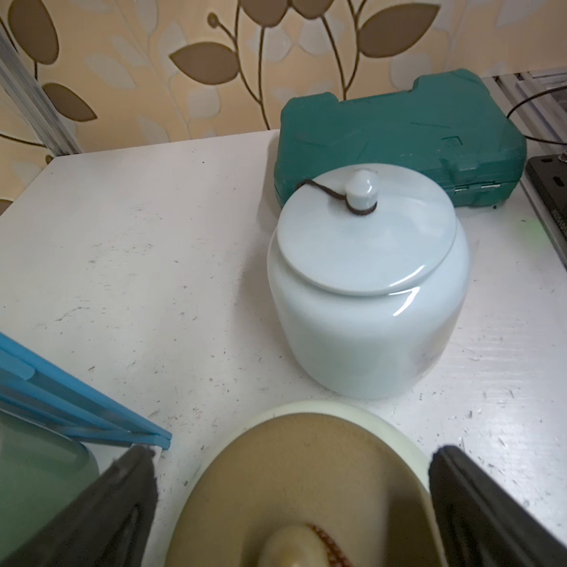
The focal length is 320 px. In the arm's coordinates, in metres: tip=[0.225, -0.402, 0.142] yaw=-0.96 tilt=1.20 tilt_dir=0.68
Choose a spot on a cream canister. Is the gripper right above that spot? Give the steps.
Cream canister: at (299, 496)
Where the gripper would land: (305, 476)
Gap right in the image: about -0.003 m
Gap up in the image: about -0.005 m
Image right, in the arm's axes = (cos(yaw), sin(yaw)) = (cos(-0.96), sin(-0.96)) = (0.574, -0.819)
Image up, in the arm's axes = (-sin(yaw), cos(yaw)) = (0.819, 0.574)
Move = gap right * image right + gap up * image up = -0.003 * (0.574, -0.819) + (-0.005) * (0.819, 0.574) = (-0.006, 0.000) m
Goal = tip + move = (0.225, -0.402) + (-0.006, 0.000) = (0.219, -0.402) m
Distance to move = sqrt((-0.006)^2 + 0.000^2) = 0.006 m
Lined up (within 0.02 m)? 0.006 < 0.02, so yes
